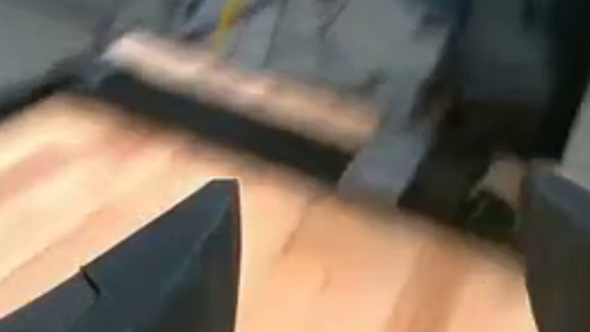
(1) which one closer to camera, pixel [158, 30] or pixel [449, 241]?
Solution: It's pixel [449, 241].
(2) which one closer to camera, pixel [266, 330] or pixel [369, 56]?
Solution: It's pixel [266, 330].
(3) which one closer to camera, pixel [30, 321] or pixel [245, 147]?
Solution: It's pixel [30, 321].
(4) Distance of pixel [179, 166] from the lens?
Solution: 621 mm, roughly.
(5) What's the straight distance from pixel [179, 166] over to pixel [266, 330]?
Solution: ~198 mm
